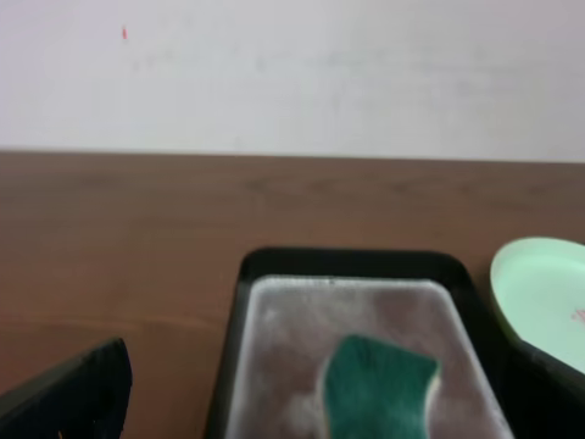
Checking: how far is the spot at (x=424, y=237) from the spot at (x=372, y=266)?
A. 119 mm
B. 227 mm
A.
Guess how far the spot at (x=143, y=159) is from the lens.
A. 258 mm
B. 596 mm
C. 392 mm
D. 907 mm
B.
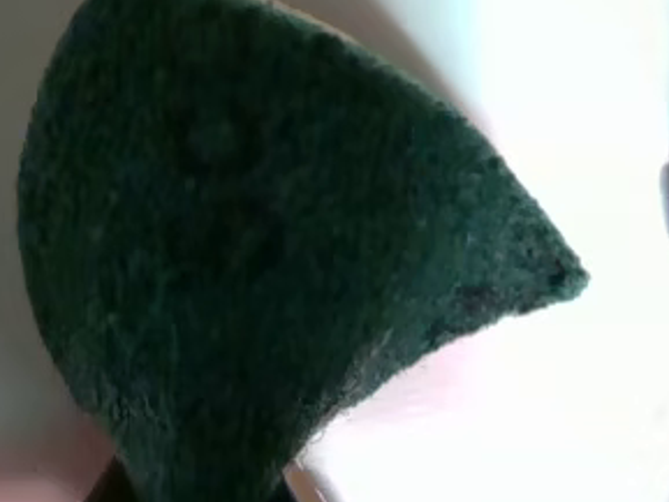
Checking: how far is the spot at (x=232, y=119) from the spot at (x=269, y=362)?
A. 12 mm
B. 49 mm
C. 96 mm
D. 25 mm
D.
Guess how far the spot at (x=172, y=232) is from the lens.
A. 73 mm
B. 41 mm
A.
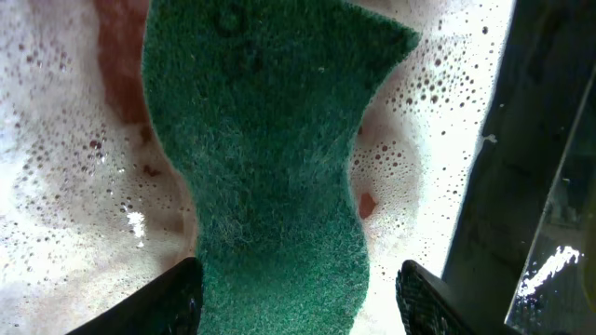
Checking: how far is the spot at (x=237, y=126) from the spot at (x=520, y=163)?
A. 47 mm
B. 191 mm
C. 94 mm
C.
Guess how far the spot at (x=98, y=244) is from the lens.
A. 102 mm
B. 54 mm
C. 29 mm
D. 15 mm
A.
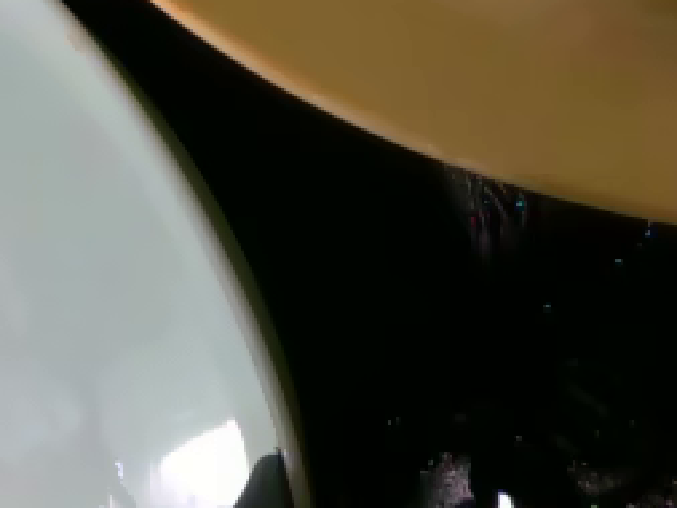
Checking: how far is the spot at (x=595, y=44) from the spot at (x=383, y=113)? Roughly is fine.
20 mm.
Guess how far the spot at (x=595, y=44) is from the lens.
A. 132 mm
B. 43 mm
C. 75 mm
C.
